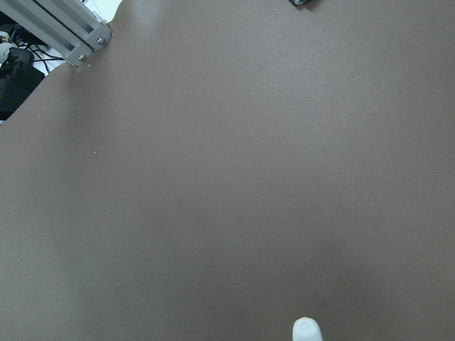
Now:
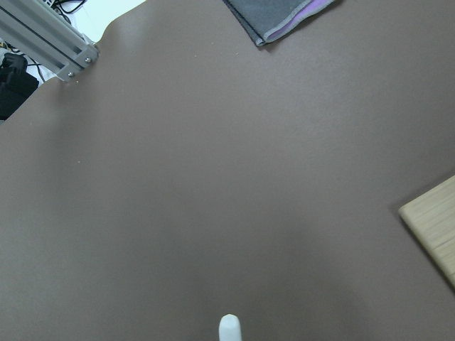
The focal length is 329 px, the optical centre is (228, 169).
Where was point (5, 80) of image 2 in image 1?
[10, 73]
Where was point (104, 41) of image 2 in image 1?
[117, 19]
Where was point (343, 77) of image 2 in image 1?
[407, 29]
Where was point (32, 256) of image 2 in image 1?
[45, 263]
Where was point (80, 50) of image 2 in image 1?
[92, 29]
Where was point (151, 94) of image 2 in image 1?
[174, 71]
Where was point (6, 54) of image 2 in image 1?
[11, 48]
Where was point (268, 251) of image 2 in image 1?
[332, 241]
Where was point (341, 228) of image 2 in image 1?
[426, 206]
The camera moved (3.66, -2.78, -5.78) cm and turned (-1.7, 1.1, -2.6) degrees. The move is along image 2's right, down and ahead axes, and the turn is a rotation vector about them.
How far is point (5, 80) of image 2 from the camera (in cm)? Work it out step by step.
Same point in image 1: (10, 73)
Lens distortion: small
With the camera's turn undone = (10, 73) rotated by (1.7, -1.1, 2.6) degrees = (4, 51)
Parallax in y = 51 − 80 = -29 px
Pixels from centre = 51 − 169 = -118 px
Depth = (focal length × move down − pixels from centre × move ahead) ÷ parallax = (329 × (-2.78) − (-118) × (-5.78)) ÷ (-29) = (-914.62 − 682.04) ÷ (-29) = -1596.66 ÷ (-29) = 55.1 cm
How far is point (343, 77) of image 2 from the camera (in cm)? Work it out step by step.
Same point in image 1: (407, 29)
Lens distortion: small
With the camera's turn undone = (407, 29) rotated by (1.7, -1.1, 2.6) degrees = (407, 27)
Parallax in x = 407 − 343 = 64 px
Pixels from centre = 407 − 228 = 179 px
Depth = (focal length × move right − pixels from centre × move ahead) ÷ parallax = (329 × 3.66 − 179 × (-5.78)) ÷ 64 = (1204.14 − (-1034.62)) ÷ 64 = 2238.76 ÷ 64 = 35.0 cm
